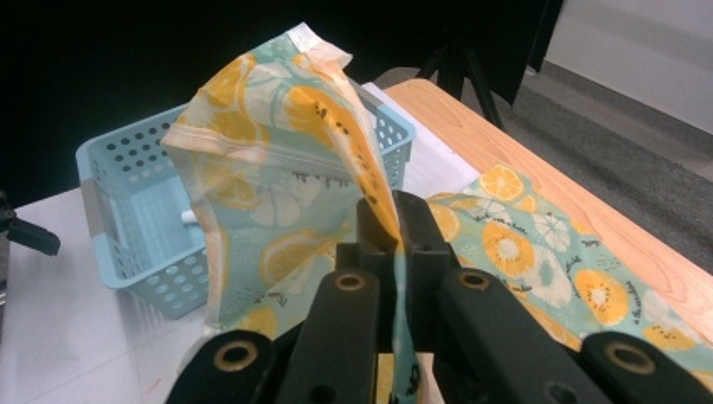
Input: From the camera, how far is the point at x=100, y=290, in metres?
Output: Measured from the camera, the point at x=100, y=290 is 0.356 metres away.
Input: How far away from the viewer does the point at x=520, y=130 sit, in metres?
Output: The distance from the camera to the point at x=520, y=130 is 1.442 metres.
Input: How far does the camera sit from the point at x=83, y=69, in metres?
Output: The distance from the camera to the point at x=83, y=69 is 0.899 metres.
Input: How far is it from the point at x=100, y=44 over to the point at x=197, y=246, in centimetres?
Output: Between the point at x=100, y=44 and the point at x=197, y=246, the distance is 89.0 centimetres.
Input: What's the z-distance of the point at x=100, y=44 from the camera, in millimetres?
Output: From where the picture was taken, the point at x=100, y=44 is about 886 millimetres away.
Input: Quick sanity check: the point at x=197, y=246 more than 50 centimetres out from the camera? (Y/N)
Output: N
